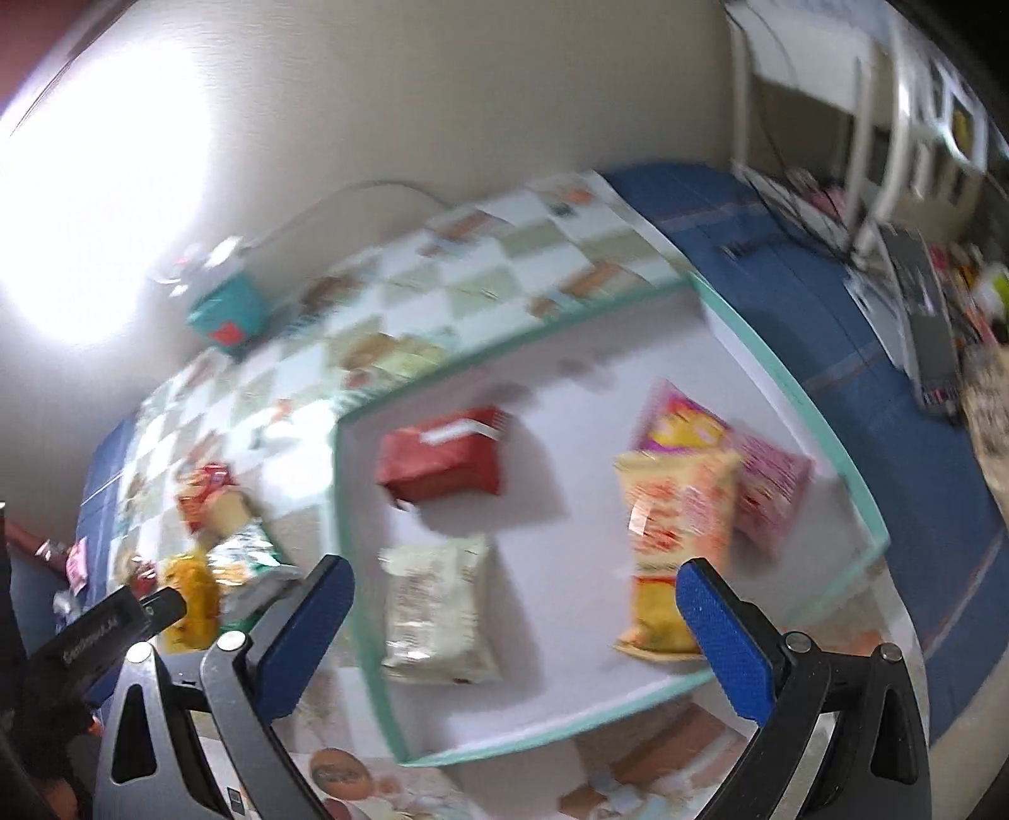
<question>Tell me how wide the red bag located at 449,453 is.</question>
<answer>4.7 cm</answer>
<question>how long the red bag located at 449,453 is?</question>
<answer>7.4 cm</answer>
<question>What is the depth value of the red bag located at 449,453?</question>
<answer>21.9 cm</answer>
